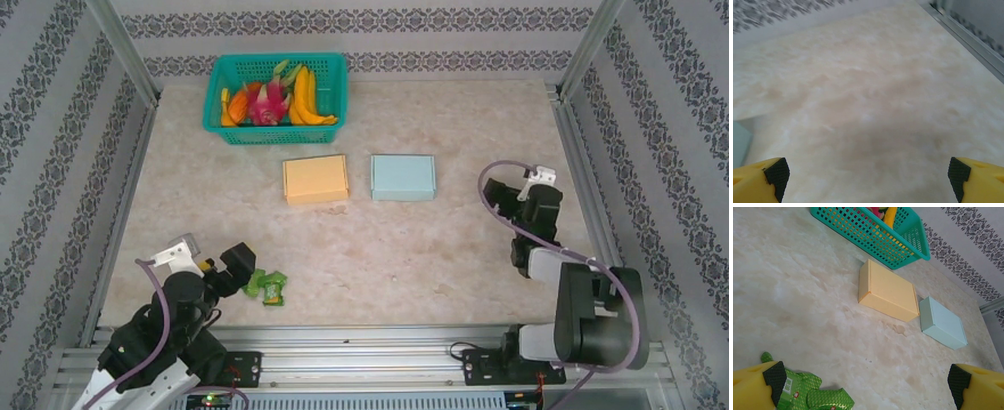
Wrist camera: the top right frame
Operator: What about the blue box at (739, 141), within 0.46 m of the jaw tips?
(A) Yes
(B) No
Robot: A
